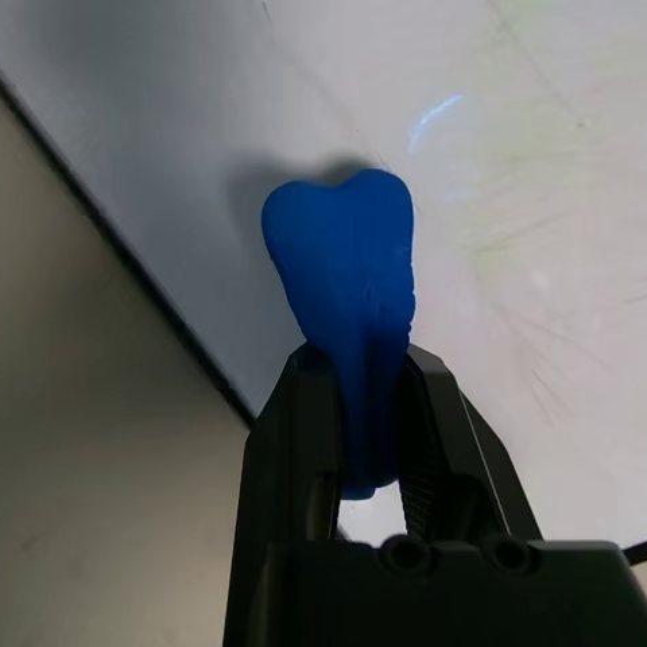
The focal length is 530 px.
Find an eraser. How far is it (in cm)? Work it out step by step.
Position in the image: (347, 270)
Endpoints: (332, 184), (380, 485)
Size in pixels = √((380 - 332)² + (485 - 184)²) = 305 px
Actual size ≈ 6.8 cm
Depth = focal length × actual size / size in pixels = 530 × 6.8 / 305 = 11.8 cm
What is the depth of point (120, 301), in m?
0.148
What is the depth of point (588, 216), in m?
0.141
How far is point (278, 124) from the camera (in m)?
0.132
